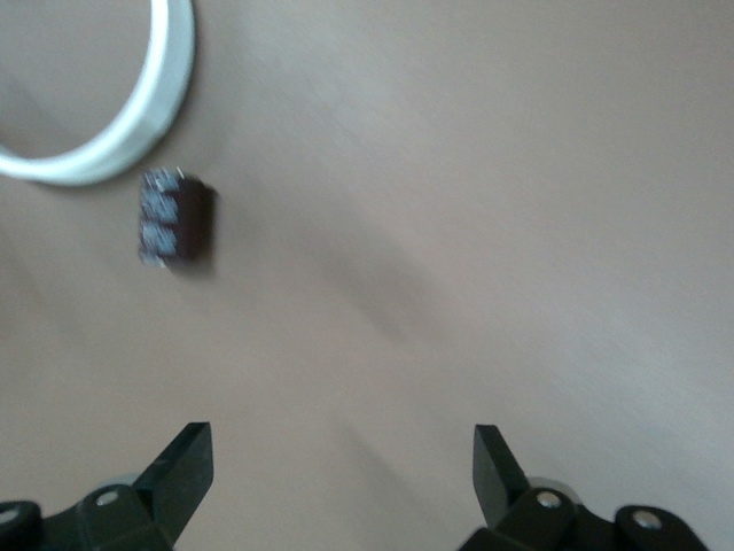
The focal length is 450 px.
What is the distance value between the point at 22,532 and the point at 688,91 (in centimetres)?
28.2

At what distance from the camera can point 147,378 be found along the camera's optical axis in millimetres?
262

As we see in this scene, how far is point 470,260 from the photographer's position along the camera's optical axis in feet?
0.737

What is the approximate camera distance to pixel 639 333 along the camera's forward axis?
214 millimetres

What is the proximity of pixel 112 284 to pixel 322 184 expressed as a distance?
0.140 m

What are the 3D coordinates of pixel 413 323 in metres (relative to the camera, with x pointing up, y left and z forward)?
(-0.022, -0.022, 0.233)

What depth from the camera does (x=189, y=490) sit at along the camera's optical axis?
13.3 centimetres

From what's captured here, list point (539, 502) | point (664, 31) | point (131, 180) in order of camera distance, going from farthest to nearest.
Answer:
point (131, 180)
point (664, 31)
point (539, 502)

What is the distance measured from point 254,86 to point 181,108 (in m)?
0.044

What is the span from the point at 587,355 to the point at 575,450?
0.050 m

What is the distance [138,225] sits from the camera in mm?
255

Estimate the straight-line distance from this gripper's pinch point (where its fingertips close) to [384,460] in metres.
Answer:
0.087

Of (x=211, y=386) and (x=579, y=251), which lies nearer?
(x=579, y=251)

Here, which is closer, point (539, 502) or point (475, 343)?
point (539, 502)

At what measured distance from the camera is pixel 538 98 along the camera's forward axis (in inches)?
8.39

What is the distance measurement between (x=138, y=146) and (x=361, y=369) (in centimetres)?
17.1

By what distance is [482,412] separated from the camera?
0.756ft

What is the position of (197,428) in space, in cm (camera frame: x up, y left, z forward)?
(-4.8, 5.6, 14.3)

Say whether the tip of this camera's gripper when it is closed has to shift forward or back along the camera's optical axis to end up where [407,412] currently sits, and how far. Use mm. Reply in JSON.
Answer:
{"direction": "forward", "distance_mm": 73}

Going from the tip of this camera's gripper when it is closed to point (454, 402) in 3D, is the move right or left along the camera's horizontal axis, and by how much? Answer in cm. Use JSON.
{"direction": "right", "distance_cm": 5.4}

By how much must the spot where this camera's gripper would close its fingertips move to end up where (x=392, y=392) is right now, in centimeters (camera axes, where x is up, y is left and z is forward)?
(0.3, -2.2, 7.3)

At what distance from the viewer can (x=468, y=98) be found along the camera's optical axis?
0.717 feet

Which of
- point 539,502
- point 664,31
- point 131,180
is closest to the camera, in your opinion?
point 539,502

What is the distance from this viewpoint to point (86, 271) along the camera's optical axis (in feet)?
0.864

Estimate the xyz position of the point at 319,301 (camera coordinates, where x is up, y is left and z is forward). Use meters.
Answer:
(-0.011, 0.028, 0.240)

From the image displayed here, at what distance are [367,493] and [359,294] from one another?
0.363 feet

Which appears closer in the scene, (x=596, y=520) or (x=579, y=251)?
(x=596, y=520)
